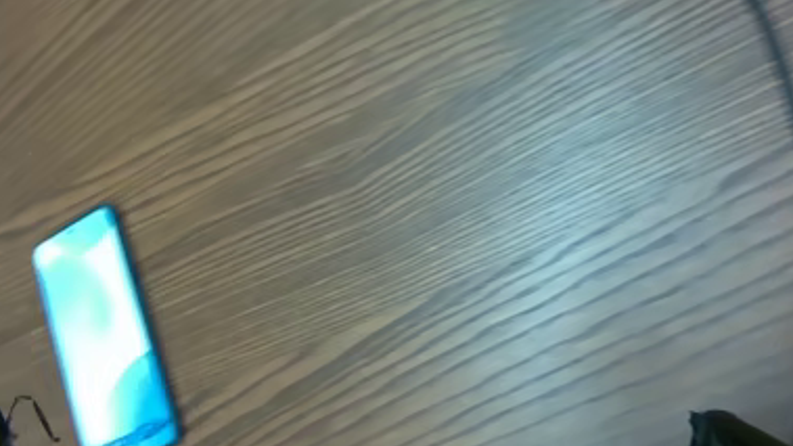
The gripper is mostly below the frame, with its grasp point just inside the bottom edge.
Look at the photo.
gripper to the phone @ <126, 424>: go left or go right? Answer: left
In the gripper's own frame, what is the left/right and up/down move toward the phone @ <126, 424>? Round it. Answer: left by 15 cm, then down by 23 cm
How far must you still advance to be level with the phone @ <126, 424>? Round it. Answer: 25 cm
